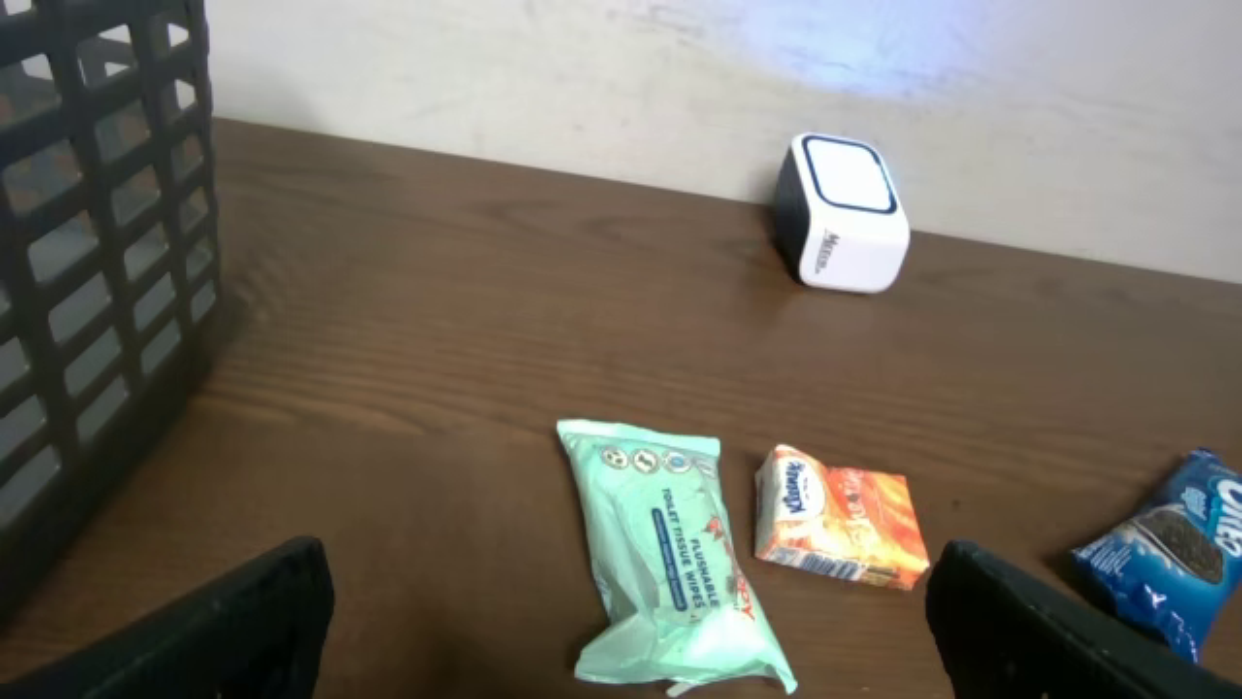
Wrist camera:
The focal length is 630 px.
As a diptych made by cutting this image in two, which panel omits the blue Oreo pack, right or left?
left
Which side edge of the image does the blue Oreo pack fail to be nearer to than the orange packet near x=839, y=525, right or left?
left
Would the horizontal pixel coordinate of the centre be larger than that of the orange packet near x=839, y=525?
no
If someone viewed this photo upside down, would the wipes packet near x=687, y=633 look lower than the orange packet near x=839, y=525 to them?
no
